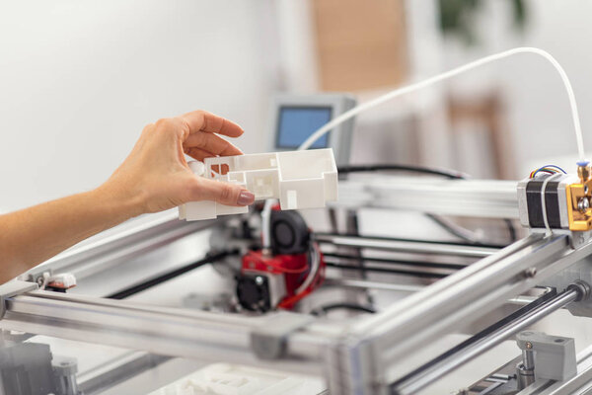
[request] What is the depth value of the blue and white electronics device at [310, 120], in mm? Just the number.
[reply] 1535
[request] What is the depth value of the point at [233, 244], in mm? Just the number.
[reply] 1459
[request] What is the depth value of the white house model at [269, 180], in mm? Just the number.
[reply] 1130
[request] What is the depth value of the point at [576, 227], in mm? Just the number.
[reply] 1067
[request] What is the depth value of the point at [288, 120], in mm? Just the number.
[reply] 1551
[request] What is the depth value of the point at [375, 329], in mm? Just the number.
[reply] 889
